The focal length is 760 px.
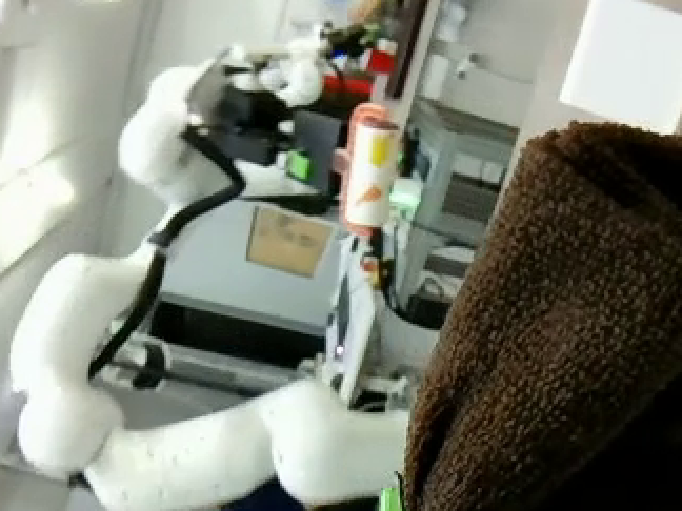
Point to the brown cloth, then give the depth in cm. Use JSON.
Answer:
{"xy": [647, 390], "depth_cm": 10.3}

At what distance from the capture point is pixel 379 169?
77.0 centimetres

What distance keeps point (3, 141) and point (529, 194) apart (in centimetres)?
374.7

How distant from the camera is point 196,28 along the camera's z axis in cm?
566.2

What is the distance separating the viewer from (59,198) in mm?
4465

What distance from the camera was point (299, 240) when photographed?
11.226 ft

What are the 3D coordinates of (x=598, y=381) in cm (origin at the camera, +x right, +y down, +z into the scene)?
(3.6, 1.8, 10.4)

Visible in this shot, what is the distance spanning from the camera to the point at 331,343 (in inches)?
124.83

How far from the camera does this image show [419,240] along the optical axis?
241.5 cm

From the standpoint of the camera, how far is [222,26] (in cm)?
571.2

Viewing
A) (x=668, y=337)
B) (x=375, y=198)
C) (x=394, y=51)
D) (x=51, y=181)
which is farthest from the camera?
(x=51, y=181)

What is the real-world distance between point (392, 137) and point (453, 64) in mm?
2388

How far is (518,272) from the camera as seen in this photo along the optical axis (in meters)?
0.115

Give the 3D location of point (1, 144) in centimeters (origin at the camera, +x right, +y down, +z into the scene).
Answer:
(-162.4, -54.2, 341.0)

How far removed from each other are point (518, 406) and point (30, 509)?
423.0cm

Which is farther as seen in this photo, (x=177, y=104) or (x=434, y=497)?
(x=177, y=104)

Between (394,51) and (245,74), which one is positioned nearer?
(245,74)

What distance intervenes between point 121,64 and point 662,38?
4.927 meters
